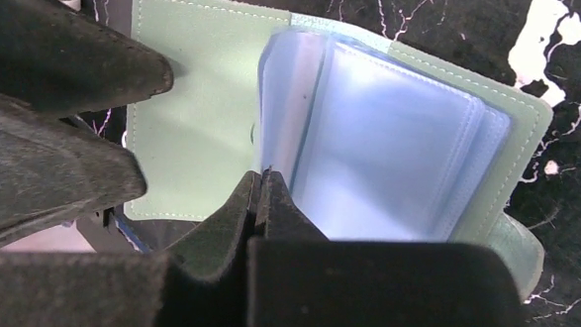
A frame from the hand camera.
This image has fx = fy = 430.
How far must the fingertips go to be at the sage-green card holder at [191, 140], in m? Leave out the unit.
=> 0.049
